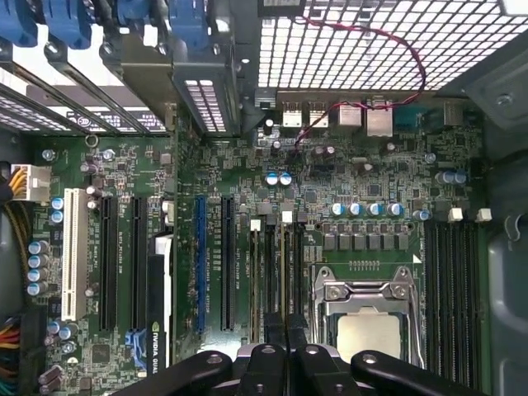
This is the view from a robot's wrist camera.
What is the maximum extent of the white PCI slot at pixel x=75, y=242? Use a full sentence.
Tip to tip, the white PCI slot at pixel x=75, y=242 measures about 8.5 cm.
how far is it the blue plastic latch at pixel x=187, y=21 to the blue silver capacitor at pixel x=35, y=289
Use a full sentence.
The segment joining the blue plastic latch at pixel x=187, y=21 and the blue silver capacitor at pixel x=35, y=289 has a length of 20.2 cm.
